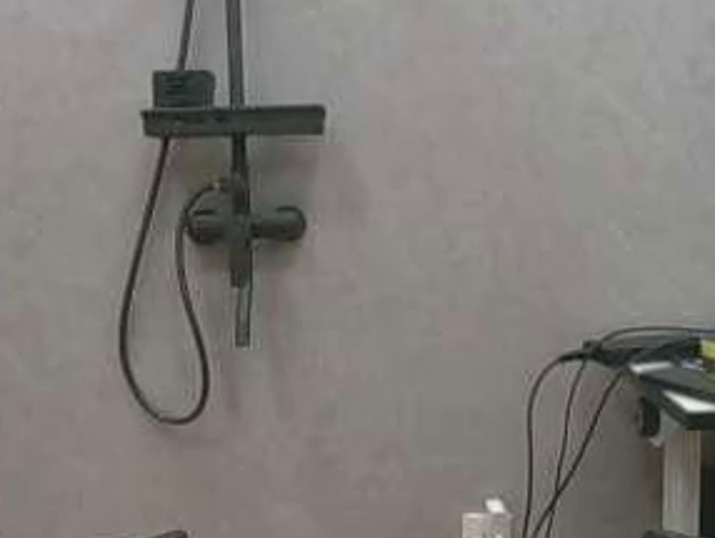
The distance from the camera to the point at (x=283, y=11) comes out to 1.61 meters.
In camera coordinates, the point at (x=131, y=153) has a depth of 1.63 meters.
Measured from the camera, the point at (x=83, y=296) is 1.66 meters away.
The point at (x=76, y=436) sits 1.68 meters from the camera.
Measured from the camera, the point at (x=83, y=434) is 1.68 meters away.
